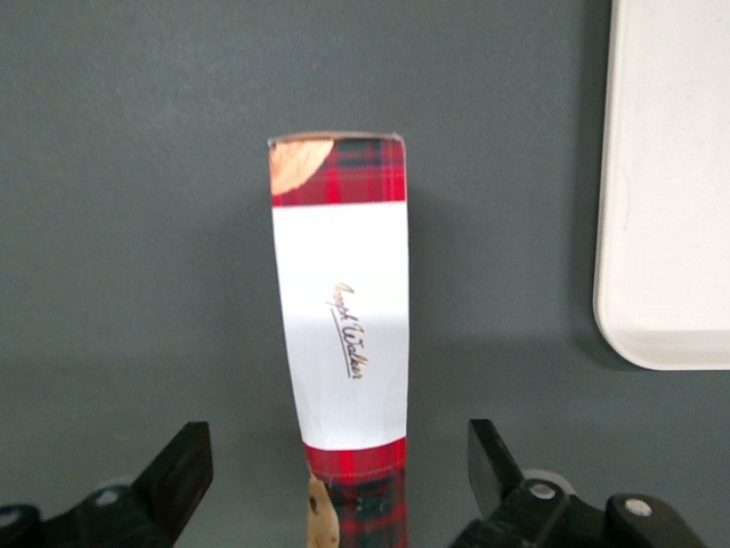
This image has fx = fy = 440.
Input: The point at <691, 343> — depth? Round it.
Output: 22 centimetres
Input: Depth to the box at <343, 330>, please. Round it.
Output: 13 centimetres
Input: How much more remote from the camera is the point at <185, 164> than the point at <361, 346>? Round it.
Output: 8 centimetres
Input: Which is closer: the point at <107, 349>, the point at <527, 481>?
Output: The point at <527, 481>
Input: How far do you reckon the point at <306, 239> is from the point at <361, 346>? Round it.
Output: 4 centimetres
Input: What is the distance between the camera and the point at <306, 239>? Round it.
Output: 13 centimetres
